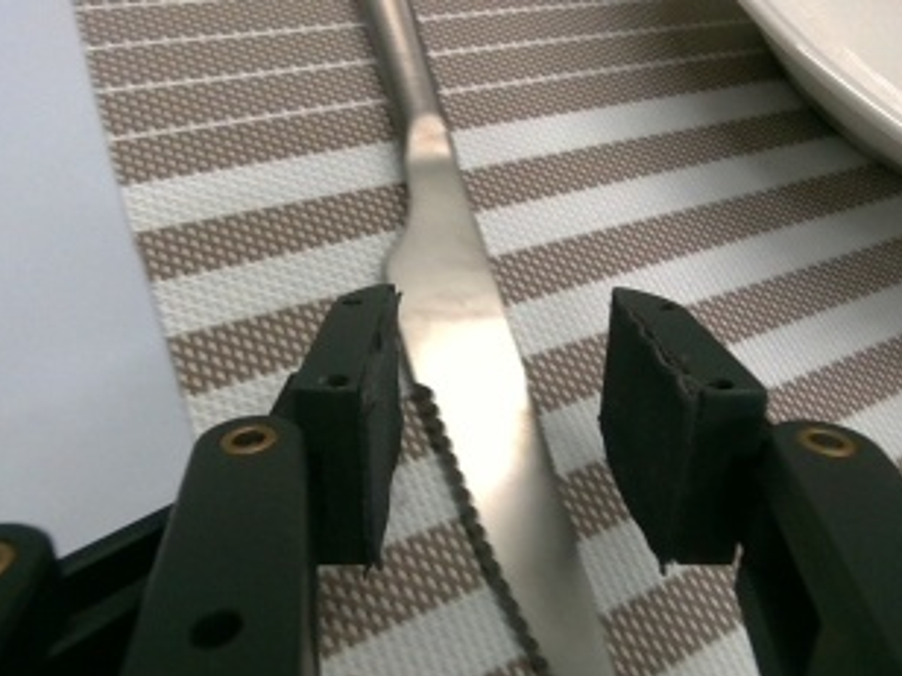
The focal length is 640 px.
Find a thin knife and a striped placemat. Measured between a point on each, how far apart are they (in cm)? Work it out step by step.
Thin knife: at (461, 346), depth ≈ 11.7 cm
Striped placemat: at (663, 177), depth ≈ 15.1 cm
Difference in the image plane ≈ 6.3 cm
Depth difference = 15.1 − 11.7 = 3.4 cm
Total distance = √(difference in the image plane² + depth difference²) = √(6.3² + 3.4²) = 7.2 cm
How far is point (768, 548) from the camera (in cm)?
7.1
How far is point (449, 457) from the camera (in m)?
0.108
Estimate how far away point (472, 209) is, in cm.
13.3
